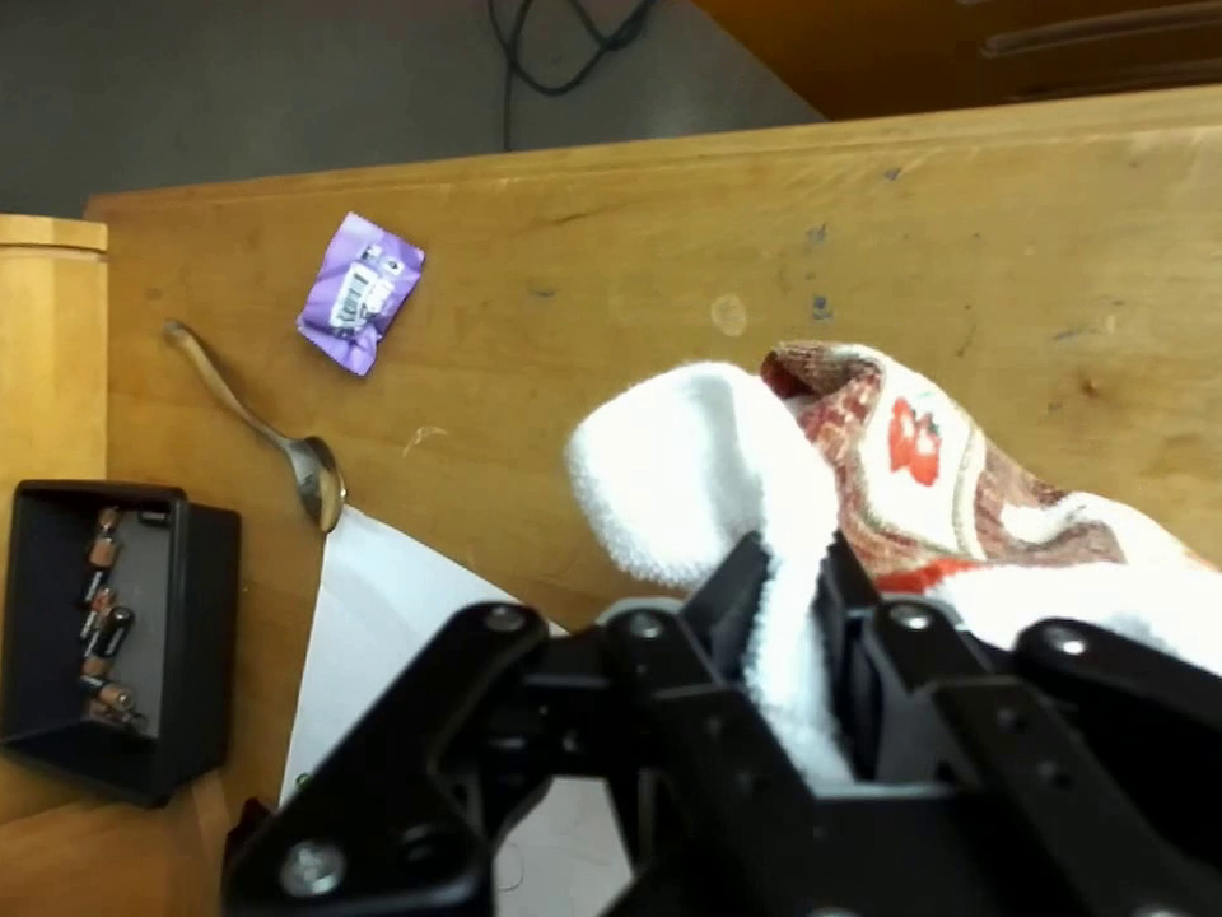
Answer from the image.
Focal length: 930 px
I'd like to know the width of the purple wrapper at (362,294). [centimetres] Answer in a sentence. The width across the purple wrapper at (362,294) works out to 4.2 cm.
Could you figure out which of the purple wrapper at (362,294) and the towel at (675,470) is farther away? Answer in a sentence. Seen from the camera, of the purple wrapper at (362,294) and the towel at (675,470) the further one is the purple wrapper.
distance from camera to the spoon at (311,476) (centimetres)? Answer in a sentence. The range from the camera to the spoon at (311,476) is 48.9 cm.
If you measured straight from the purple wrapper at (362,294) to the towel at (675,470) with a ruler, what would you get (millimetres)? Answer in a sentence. distance from the purple wrapper at (362,294) to the towel at (675,470) is roughly 322 mm
